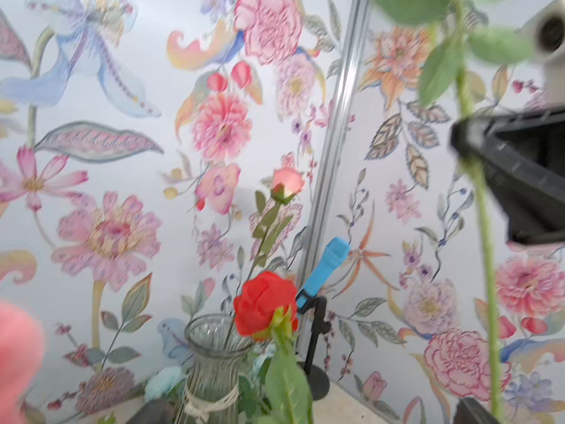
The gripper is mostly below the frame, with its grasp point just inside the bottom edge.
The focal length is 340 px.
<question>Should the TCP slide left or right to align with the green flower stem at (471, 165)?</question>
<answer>right</answer>
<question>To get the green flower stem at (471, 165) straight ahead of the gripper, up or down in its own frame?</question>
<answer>up</answer>
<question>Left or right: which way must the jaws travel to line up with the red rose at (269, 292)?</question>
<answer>left</answer>
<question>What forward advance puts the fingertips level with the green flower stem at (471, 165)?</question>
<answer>11.8 centimetres</answer>
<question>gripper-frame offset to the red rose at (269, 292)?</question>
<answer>4.6 centimetres to the left / 12.8 centimetres down / 22.5 centimetres forward</answer>
